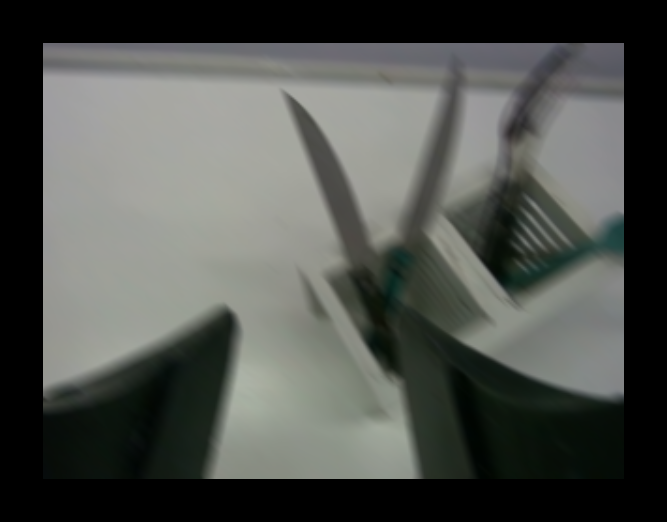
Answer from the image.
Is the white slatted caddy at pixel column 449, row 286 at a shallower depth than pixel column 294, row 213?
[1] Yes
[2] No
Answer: 1
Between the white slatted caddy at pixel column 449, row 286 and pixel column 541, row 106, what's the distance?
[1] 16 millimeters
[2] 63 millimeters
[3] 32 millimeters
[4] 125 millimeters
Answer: 4
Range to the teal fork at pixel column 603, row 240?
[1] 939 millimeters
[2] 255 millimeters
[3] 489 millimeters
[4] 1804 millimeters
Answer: 2
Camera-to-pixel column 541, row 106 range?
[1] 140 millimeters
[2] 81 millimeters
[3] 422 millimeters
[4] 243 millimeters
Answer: 4
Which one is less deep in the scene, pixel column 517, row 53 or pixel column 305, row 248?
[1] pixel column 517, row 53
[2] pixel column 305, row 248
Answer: 2
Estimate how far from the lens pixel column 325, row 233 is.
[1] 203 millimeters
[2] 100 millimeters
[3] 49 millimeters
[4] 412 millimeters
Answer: 4
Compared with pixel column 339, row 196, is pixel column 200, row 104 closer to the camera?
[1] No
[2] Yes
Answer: 1
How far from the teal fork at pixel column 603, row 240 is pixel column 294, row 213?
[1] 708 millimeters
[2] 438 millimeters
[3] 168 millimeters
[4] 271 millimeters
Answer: 4
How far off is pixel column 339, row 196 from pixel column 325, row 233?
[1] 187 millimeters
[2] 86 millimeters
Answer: 1
